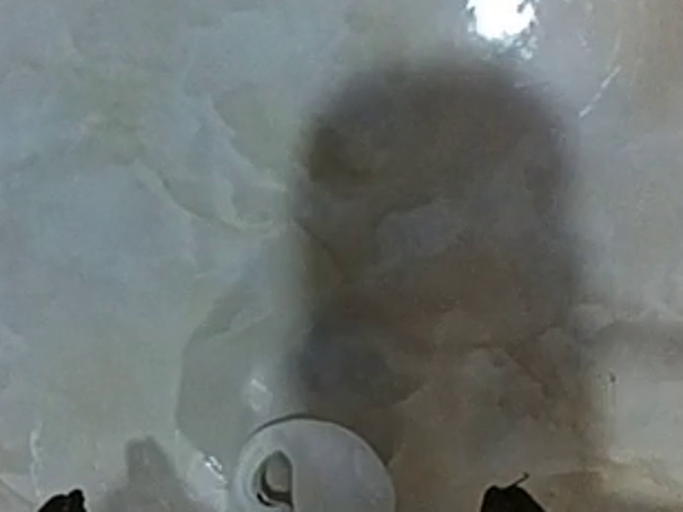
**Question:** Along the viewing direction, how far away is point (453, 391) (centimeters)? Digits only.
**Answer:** 11.1

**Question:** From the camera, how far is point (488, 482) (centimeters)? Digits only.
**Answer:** 11.3

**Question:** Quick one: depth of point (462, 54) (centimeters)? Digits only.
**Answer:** 10.2

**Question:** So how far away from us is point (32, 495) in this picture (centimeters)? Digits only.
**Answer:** 12.8

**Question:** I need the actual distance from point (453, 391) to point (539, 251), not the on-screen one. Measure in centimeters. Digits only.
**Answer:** 2.4

